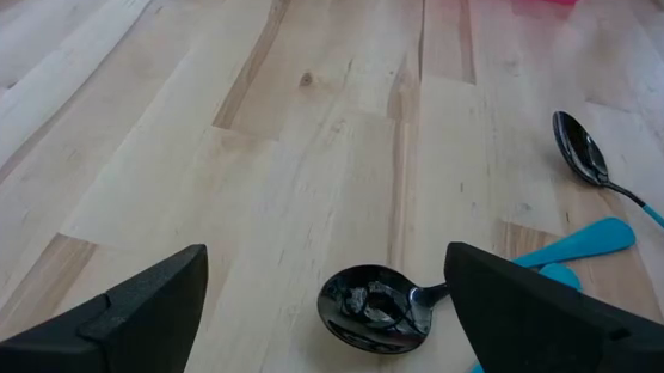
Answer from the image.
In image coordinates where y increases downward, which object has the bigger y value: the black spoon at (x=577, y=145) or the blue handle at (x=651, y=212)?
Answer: the blue handle
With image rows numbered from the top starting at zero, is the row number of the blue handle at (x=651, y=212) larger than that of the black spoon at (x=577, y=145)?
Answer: yes
